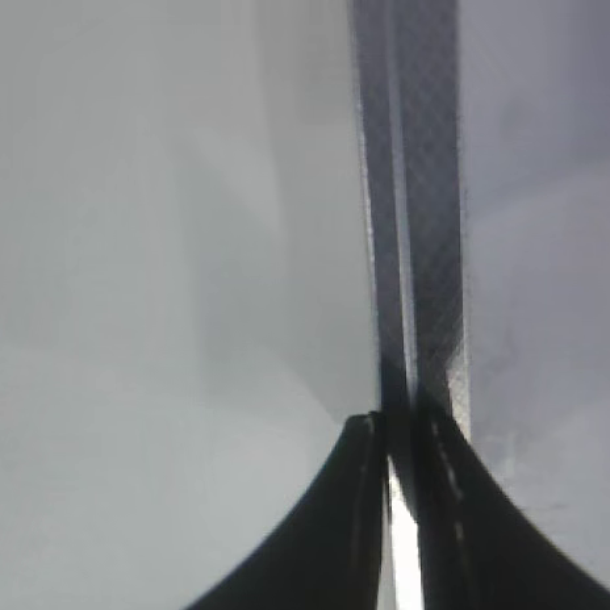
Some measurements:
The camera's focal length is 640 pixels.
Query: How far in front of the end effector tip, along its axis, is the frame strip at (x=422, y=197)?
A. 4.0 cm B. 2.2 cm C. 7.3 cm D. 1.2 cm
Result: D. 1.2 cm
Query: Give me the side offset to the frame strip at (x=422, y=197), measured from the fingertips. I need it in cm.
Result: 0.3 cm to the right
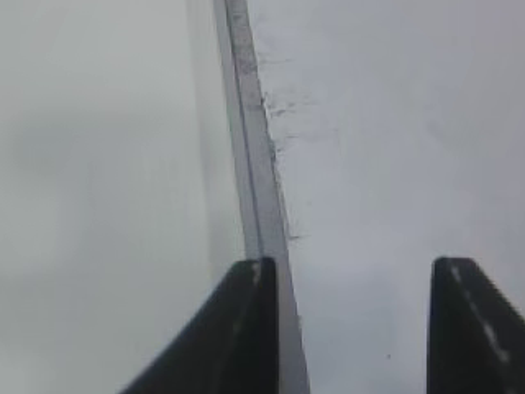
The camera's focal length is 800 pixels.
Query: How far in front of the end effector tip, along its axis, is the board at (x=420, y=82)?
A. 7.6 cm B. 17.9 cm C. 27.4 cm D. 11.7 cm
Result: C. 27.4 cm
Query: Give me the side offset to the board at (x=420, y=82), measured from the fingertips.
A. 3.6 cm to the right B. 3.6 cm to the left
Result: A. 3.6 cm to the right
